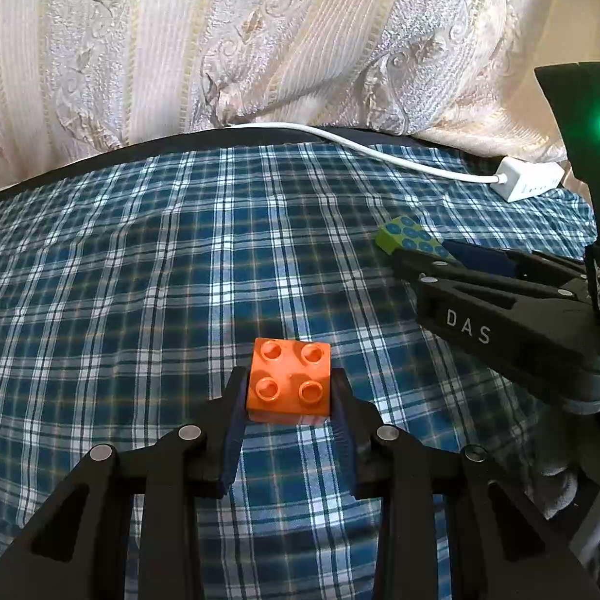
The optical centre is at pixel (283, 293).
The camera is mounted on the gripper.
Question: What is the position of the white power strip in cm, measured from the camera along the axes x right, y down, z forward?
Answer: [26.2, -12.9, 22.9]

